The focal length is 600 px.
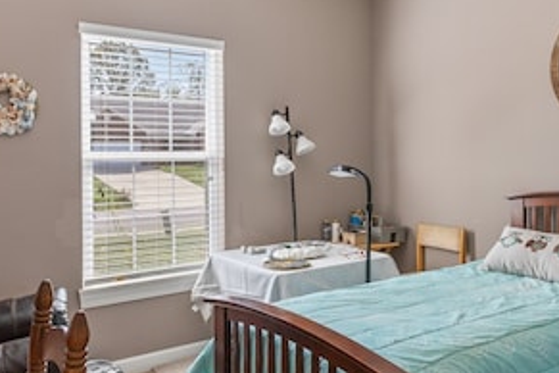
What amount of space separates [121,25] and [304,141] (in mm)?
1332

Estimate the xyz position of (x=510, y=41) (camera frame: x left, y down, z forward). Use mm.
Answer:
(-1480, -929, 3657)

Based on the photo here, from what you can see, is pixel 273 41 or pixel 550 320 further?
pixel 273 41

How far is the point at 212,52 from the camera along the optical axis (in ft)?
13.2

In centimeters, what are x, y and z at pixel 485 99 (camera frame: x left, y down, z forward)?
(-137, -58, 386)

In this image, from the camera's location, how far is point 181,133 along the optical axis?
3987 millimetres

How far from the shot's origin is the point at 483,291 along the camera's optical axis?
2.71 meters

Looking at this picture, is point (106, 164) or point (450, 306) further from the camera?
point (106, 164)

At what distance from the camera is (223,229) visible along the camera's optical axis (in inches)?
163

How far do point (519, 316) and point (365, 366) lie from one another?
2.85 ft

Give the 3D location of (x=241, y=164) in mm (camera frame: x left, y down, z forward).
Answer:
(246, -162, 4150)

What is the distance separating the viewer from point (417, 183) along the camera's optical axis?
4431 mm

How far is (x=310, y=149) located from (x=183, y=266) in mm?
1104

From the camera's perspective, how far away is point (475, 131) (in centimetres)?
394

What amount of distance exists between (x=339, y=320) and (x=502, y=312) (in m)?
0.64

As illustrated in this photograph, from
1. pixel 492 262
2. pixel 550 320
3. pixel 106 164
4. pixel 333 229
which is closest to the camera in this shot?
pixel 550 320

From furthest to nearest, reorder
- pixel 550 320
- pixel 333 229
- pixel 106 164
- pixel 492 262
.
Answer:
pixel 333 229, pixel 106 164, pixel 492 262, pixel 550 320

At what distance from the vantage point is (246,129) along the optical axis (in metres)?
4.15

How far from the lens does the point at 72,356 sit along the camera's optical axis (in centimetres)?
109

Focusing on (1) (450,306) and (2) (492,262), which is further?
(2) (492,262)

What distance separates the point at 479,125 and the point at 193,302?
2150 millimetres

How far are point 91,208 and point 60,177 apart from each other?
26 centimetres

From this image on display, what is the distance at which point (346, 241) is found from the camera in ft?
14.5
